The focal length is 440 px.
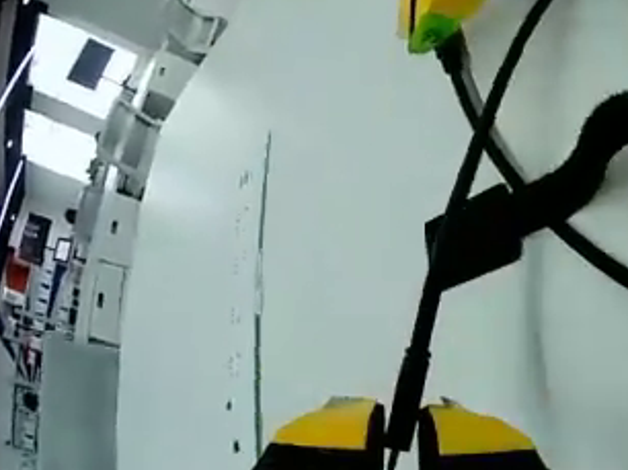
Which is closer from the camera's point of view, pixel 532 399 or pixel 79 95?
pixel 532 399

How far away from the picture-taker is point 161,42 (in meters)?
3.855

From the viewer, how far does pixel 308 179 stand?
0.966 ft

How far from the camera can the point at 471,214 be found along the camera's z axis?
0.168m

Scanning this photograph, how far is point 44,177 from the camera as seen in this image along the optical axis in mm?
6248

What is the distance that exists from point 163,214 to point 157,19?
12.284 feet

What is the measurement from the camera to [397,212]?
20.9 cm

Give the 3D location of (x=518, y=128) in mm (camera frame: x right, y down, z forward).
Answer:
(82, -43, 158)

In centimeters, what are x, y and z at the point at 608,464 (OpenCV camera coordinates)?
(8.5, 7.4, 9.6)

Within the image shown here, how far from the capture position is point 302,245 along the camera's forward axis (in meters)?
0.276

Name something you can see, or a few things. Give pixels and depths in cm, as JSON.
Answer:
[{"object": "black Velcro strap", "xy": [544, 189], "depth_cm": 13.6}]

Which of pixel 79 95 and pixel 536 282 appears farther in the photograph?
pixel 79 95

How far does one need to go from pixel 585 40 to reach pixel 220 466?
36.3cm

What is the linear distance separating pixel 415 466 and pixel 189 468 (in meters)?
0.290

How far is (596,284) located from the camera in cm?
11.7

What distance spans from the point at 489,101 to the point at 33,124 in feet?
23.873

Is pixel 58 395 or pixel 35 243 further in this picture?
pixel 35 243

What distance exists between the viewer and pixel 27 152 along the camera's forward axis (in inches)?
236.30
